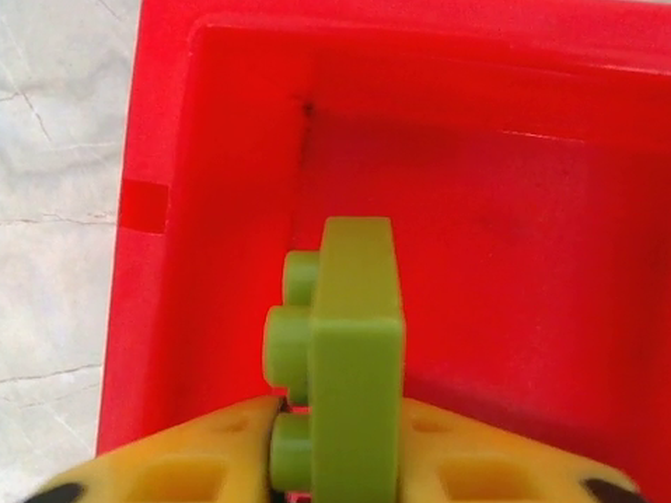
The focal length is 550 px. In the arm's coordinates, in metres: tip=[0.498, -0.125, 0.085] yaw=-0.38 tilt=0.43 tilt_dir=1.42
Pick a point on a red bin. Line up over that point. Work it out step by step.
Red bin: pixel (236, 48)
Where the gripper would land: (331, 425)
Gap right in the picture ~ -0.012 m
Gap up in the picture ~ 0.060 m
Picture right, in the arm's axes = (cos(yaw), sin(yaw)) = (cos(-0.38), sin(-0.38)) = (0.929, -0.371)
Picture up, in the arm's axes = (-sin(yaw), cos(yaw)) = (0.371, 0.929)
Move = gap right * picture right + gap up * picture up = -0.012 * (0.929, -0.371) + 0.060 * (0.371, 0.929) = (0.011, 0.060) m
New position = tip + move = (0.498, -0.125) + (0.011, 0.060) = (0.509, -0.065) m
Distance to move = sqrt(0.011**2 + 0.060**2) = 0.061 m
Lined up before moving (within 0.02 m)? 0.061 >= 0.02, so no
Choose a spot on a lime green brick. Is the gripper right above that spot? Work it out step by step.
Lime green brick: pixel (352, 356)
Where the gripper would land: (331, 425)
Gap right in the picture ~ 0.005 m
Gap up in the picture ~ 0.022 m
Picture right, in the arm's axes = (cos(yaw), sin(yaw)) = (cos(-0.38), sin(-0.38)) = (0.929, -0.371)
Picture up, in the arm's axes = (-sin(yaw), cos(yaw)) = (0.371, 0.929)
Move = gap right * picture right + gap up * picture up = 0.005 * (0.929, -0.371) + 0.022 * (0.371, 0.929) = (0.013, 0.019) m
New position = tip + move = (0.498, -0.125) + (0.013, 0.019) = (0.511, -0.106) m
Distance to move = sqrt(0.013**2 + 0.019**2) = 0.023 m
Lined up (within 0.02 m)? 0.023 >= 0.02, so no
